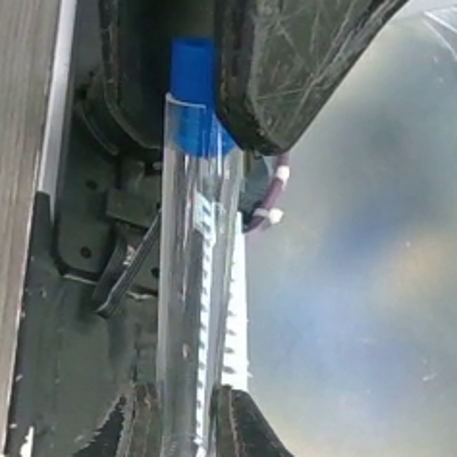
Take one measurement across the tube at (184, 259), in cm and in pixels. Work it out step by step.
Physical size ~ 1.2 cm
Opposite edges: (161, 259), (227, 261)
Size in the image = sqrt((227 - 161)**2 + (261 - 259)**2) = 66 px
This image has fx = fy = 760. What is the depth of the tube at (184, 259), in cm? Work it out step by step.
Distance from the camera = focal length * physical size / size in the image = 760 * 1.2 / 66 = 13.8 cm
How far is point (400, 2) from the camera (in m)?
0.12
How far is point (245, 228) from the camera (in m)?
0.46
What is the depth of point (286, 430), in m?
0.42
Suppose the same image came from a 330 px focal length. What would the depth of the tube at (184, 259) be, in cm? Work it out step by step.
Distance from the camera = focal length * physical size / size in the image = 330 * 1.2 / 66 = 6.0 cm
